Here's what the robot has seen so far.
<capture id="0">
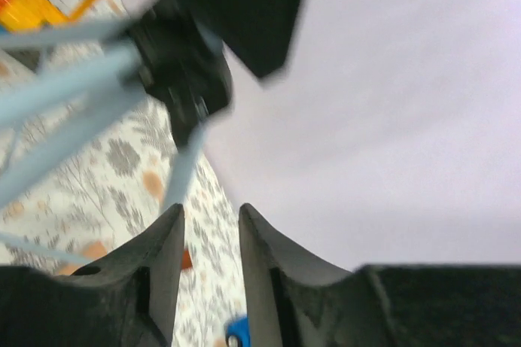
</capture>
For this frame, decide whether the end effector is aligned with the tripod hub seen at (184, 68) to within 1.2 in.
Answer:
no
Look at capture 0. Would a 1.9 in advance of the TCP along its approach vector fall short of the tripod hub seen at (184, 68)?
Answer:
no
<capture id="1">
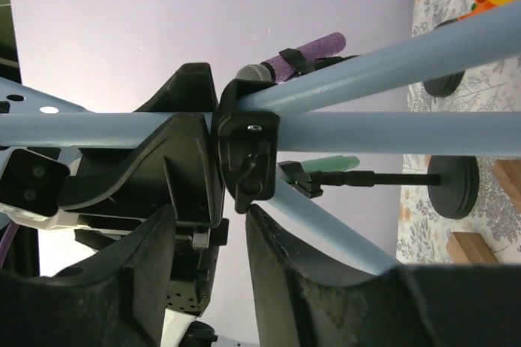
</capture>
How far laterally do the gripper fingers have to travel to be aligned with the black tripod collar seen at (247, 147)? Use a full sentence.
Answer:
Relative to the jaws, the side-to-side position of the black tripod collar seen at (247, 147) is 0.6 in right.
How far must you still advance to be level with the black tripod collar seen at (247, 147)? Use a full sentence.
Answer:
The forward offset of the black tripod collar seen at (247, 147) from the gripper's fingertips along the approach axis is 0.6 in.
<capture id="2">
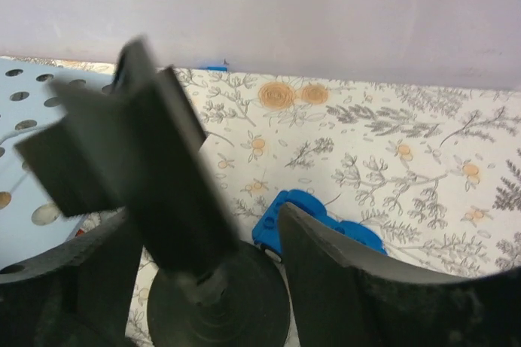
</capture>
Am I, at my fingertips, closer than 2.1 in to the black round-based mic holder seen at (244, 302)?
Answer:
no
